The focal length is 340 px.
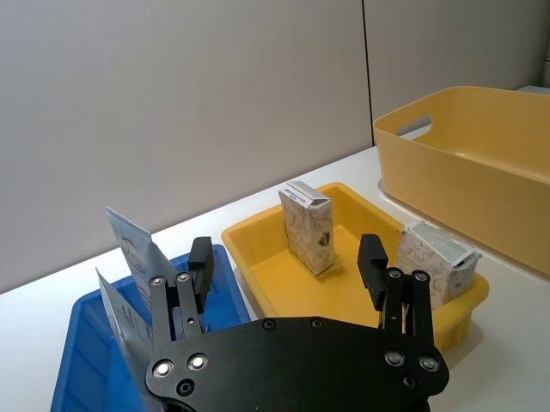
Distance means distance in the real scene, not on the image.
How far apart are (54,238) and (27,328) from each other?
0.128 m

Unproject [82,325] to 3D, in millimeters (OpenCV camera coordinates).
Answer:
(-220, 136, 384)

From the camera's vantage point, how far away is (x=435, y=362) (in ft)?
0.371

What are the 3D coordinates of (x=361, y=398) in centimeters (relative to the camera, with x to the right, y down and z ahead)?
(2.7, 5.8, 10.2)

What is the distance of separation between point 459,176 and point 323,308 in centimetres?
22.0

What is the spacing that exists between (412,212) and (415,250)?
0.237 metres

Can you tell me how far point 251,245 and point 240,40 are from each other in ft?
1.022

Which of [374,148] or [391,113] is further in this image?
[374,148]

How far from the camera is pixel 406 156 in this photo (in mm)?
451

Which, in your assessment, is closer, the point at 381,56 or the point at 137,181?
the point at 137,181

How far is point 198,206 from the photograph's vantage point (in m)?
0.595

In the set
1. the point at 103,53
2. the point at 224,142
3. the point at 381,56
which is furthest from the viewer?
the point at 381,56

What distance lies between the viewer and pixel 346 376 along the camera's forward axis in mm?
108

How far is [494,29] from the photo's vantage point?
730mm

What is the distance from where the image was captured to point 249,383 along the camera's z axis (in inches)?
4.20

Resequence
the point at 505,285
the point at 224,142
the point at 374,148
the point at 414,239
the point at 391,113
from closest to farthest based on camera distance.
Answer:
1. the point at 414,239
2. the point at 505,285
3. the point at 391,113
4. the point at 224,142
5. the point at 374,148

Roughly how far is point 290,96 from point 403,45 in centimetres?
26.5

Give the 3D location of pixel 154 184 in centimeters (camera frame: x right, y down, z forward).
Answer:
(-19.2, -3.6, 54.0)

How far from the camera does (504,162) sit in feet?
1.722

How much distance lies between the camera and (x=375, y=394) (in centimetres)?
10.3

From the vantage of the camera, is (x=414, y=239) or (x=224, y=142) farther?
(x=224, y=142)

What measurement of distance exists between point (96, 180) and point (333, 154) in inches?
17.28

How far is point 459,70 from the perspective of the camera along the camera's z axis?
2.448 ft
